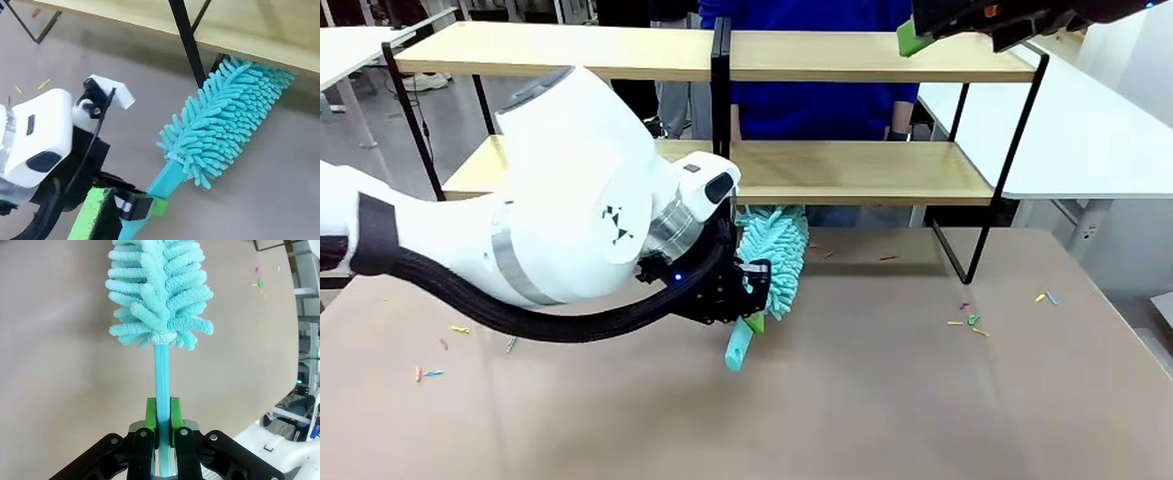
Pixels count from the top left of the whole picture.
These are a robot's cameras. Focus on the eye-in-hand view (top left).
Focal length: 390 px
1. Depth to point (139, 81), please. I need it in centimeters. Round it. Don't use digits.
Seventy-one centimetres.
2. Which is nearer to the camera, would you say: the duster at (220, 118) or point (10, 141)?
Point (10, 141).
3. i need the depth for point (172, 81)
I need it in centimeters. Round it. Don't use digits.
Sixty-nine centimetres.
4. What's the distance to point (153, 9) from the camera position in centimeters? Round it. Don't use digits.
Fifty-six centimetres.
